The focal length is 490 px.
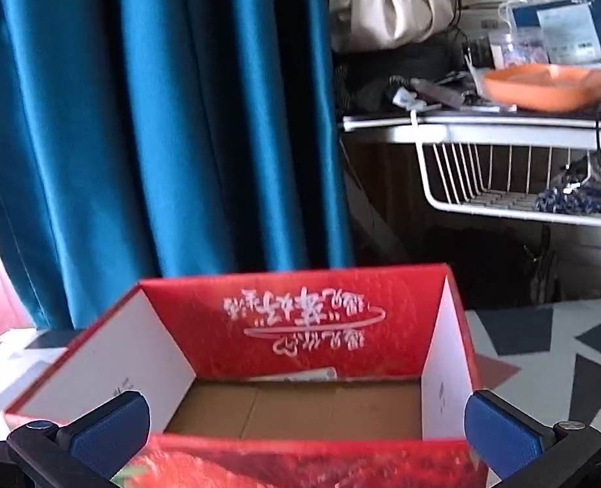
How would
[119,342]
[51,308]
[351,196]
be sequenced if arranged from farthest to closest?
1. [351,196]
2. [51,308]
3. [119,342]

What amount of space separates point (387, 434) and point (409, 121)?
0.350 m

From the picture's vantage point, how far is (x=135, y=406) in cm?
11.6

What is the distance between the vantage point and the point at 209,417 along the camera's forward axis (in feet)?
1.420

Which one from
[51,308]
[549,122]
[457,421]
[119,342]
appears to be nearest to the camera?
[457,421]

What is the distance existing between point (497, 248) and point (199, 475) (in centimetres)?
80.5

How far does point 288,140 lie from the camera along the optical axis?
0.565m

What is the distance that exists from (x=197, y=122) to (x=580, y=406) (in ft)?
1.650

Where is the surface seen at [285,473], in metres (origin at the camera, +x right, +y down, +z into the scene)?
(-0.008, 0.118, 0.232)

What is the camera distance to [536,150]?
25.67 inches

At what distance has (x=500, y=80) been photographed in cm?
49.4

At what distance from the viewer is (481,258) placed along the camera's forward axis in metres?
0.895

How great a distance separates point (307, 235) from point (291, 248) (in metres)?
0.032

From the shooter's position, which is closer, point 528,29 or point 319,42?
point 319,42

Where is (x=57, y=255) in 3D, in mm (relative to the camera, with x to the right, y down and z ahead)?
(-357, 12, 653)

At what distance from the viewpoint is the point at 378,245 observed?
0.895 meters

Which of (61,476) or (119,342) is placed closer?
(61,476)

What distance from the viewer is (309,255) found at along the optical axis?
639 millimetres

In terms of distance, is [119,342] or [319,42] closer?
[119,342]

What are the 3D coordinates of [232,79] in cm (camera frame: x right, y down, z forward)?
(-8.1, -19.7, 55.8)

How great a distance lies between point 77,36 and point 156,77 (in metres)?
0.107

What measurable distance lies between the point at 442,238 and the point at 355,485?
752mm

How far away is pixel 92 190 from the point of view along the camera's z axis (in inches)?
21.94
